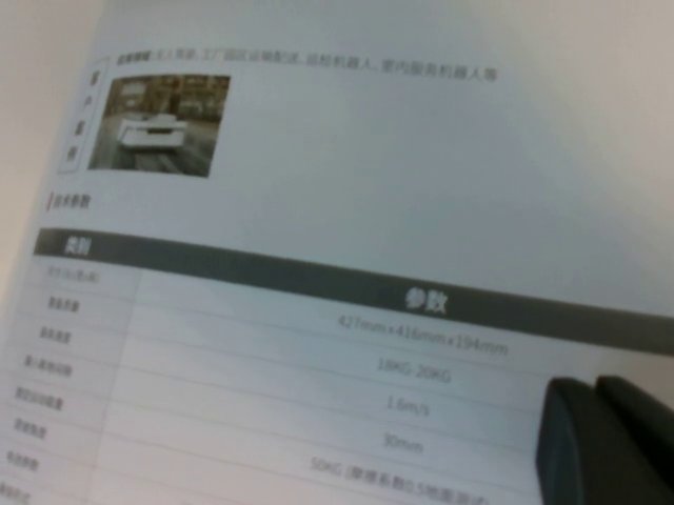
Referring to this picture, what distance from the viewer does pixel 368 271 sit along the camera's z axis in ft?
0.492

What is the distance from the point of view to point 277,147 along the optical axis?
16.4 centimetres

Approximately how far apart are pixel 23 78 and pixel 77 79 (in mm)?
25

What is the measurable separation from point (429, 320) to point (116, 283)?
0.083 metres

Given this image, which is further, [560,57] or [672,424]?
[560,57]

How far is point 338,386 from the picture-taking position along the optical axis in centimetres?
14.6

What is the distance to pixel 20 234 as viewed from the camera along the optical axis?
196 millimetres

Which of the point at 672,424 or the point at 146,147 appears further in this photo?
the point at 146,147

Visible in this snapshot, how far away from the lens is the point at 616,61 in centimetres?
14.4

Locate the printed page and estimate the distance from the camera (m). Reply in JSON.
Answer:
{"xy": [316, 262], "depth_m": 0.154}

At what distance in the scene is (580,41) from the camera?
14.8 cm

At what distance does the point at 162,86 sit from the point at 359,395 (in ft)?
0.336

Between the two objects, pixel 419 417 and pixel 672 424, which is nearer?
pixel 672 424

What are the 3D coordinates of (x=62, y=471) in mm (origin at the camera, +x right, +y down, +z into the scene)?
(-69, 52, 163)

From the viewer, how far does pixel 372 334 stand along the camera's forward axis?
147 mm

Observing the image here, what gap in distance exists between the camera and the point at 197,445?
152 millimetres

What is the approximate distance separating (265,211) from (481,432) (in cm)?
7.3

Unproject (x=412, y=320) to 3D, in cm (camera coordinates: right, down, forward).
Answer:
(1.7, 1.2, 14.5)
